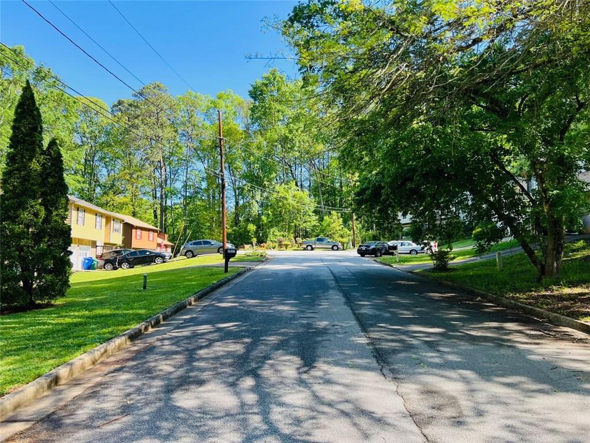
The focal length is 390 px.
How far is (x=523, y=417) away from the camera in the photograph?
338cm

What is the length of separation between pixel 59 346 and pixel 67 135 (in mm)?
37336

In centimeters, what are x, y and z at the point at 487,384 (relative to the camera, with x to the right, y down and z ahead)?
(207, 175, 416)

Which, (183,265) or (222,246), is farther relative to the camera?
(222,246)

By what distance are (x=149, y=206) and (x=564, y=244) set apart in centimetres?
5338

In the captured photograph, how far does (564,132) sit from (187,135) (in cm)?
5025

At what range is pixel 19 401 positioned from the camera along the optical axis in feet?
12.7

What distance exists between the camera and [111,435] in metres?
3.21

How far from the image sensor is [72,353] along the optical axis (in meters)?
5.26

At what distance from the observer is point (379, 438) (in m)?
3.04

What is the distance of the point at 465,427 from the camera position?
321 cm

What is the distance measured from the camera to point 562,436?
10.0 ft

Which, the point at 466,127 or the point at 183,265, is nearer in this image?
the point at 466,127

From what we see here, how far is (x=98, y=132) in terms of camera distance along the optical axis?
4822cm

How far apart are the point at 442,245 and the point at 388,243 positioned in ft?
61.1

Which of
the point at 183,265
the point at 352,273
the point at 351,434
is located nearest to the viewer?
the point at 351,434

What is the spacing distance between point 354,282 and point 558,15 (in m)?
9.56

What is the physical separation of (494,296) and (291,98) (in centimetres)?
850

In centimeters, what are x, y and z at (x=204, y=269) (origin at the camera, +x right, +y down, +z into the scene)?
(-458, 240, 1950)

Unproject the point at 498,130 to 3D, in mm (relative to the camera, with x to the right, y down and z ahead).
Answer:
(4672, -2101, 8883)

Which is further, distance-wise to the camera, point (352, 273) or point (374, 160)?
point (352, 273)

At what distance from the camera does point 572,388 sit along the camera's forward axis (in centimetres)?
405

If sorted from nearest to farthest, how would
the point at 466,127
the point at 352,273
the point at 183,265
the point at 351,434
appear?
the point at 351,434 < the point at 466,127 < the point at 352,273 < the point at 183,265
